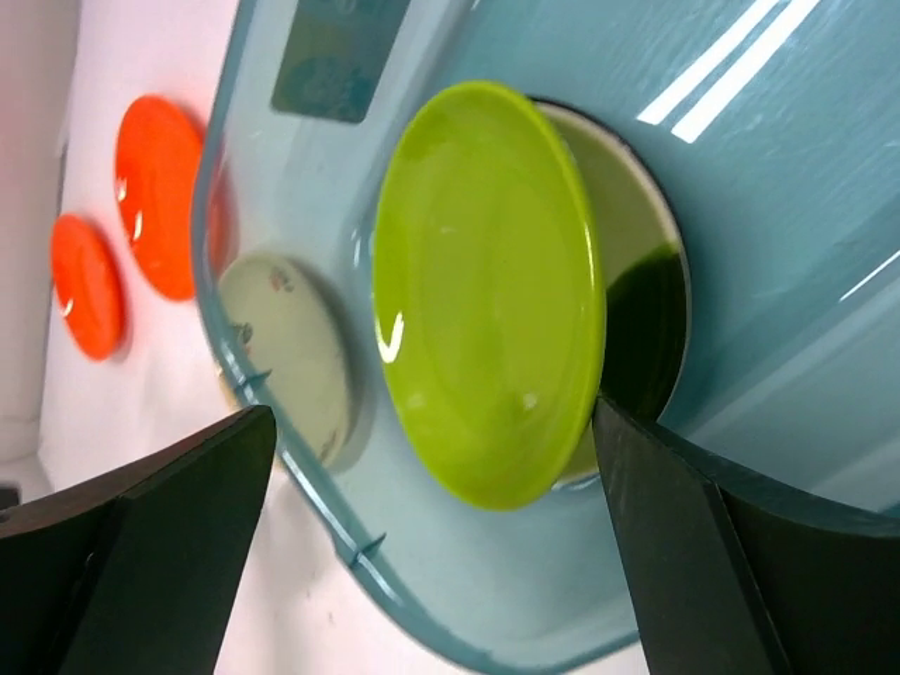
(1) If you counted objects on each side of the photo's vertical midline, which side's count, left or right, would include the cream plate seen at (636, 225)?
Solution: right
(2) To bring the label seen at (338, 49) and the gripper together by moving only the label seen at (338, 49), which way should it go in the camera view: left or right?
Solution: right
